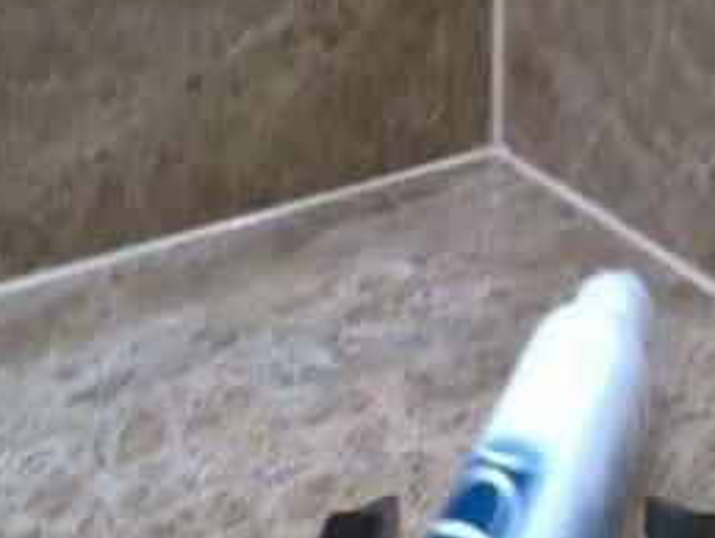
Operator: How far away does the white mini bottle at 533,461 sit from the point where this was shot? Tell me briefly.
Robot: Roughly 20.9 centimetres from the viewpoint.
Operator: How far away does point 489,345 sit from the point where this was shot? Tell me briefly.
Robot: Roughly 31.6 centimetres from the viewpoint.
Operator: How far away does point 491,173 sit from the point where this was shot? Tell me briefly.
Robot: Roughly 42.8 centimetres from the viewpoint.
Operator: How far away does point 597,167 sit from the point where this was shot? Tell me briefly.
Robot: Roughly 38.4 centimetres from the viewpoint.
